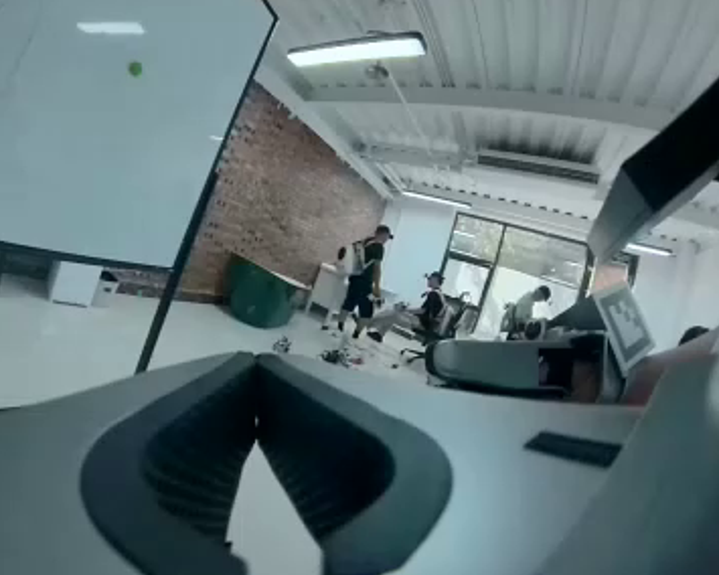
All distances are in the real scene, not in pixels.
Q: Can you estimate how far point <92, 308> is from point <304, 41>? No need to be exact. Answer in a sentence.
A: The distance of point <304, 41> from point <92, 308> is about 3.3 m.
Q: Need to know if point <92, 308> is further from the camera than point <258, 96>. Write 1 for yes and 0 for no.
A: 0
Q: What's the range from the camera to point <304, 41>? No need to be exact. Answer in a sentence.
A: From the lens, point <304, 41> is about 2.5 m away.
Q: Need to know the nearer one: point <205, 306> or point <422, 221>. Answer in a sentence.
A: Of point <205, 306> and point <422, 221>, the shallower in depth is point <205, 306>.
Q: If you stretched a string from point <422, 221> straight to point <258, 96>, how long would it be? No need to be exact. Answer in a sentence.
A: distance from point <422, 221> to point <258, 96> is roughly 4.8 m
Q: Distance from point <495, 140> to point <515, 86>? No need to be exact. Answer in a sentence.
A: The direct distance between point <515, 86> and point <495, 140> works out to 1.4 m.
